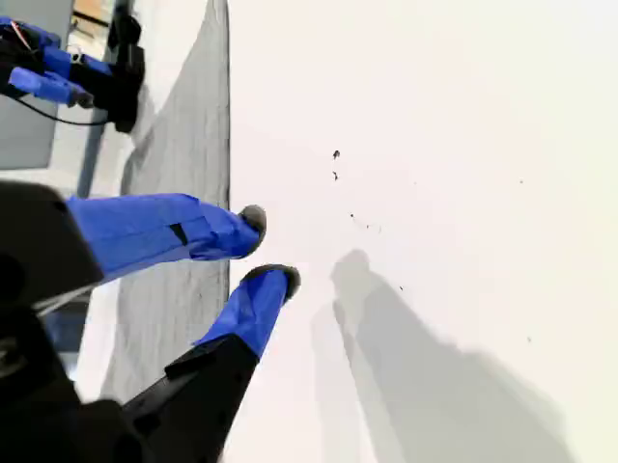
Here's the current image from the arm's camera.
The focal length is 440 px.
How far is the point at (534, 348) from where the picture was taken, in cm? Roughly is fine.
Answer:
~9 centimeters
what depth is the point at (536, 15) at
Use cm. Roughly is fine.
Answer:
~10 centimeters
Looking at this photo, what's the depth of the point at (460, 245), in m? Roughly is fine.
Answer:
~0.11 meters
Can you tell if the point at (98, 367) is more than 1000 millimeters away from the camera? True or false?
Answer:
false
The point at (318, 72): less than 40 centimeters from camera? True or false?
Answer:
true
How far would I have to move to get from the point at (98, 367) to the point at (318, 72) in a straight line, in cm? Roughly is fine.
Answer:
~56 centimeters
